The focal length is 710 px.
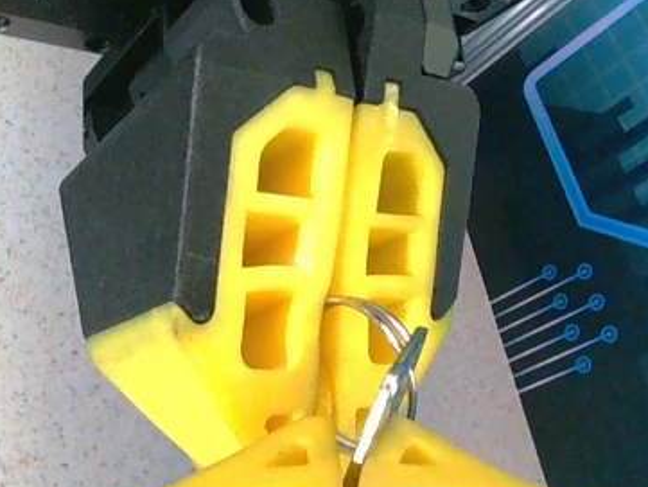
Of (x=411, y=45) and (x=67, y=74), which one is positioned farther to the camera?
(x=67, y=74)

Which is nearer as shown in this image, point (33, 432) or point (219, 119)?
point (219, 119)

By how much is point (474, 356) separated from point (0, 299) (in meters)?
0.495

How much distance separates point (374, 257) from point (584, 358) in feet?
2.279

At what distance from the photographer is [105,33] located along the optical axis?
122 mm

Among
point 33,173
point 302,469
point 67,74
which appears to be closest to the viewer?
point 302,469

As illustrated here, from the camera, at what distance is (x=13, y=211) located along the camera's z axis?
494 mm

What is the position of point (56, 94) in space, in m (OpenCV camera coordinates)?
(-0.218, -0.121, 0.568)

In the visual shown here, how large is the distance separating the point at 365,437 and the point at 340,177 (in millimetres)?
38

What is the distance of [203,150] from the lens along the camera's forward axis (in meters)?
0.092

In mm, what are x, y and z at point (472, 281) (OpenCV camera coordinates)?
(179, 45, 848)

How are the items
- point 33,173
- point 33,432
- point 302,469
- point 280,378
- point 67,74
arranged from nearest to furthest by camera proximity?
point 302,469 < point 280,378 < point 33,432 < point 33,173 < point 67,74

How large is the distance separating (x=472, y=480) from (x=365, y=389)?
0.037m

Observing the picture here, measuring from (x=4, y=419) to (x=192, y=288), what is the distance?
38.8cm

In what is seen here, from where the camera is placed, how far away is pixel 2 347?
0.445m

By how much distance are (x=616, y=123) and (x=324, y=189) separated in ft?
2.481

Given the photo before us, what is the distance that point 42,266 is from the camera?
0.489 metres

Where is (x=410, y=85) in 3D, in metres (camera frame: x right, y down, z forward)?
(0.014, -0.025, 0.110)

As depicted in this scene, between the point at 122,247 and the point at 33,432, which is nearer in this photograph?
the point at 122,247

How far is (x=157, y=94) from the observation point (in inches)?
3.94

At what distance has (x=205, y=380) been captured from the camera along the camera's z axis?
95mm

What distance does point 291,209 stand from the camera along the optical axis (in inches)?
3.93

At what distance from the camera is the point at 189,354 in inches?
3.68
